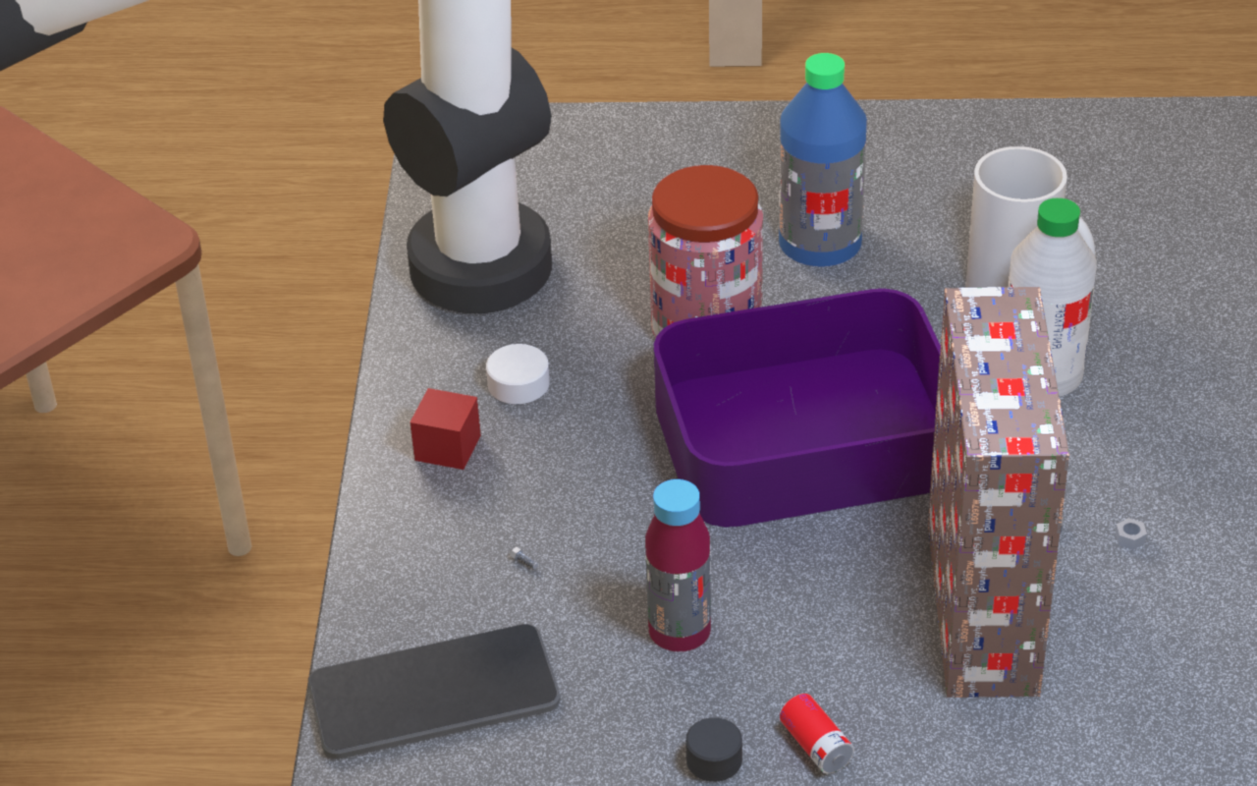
Operator: Between the cylinder at (518, 373) and the bin at (800, 405), how far is it?
Robot: 0.22 m
Operator: Compute the norm of the vector from the bottle at (822, 168) to the battery at (816, 733).
Robot: 0.51 m
Operator: Guess how far the bottle at (822, 168) is from the lens.
Robot: 1.93 m
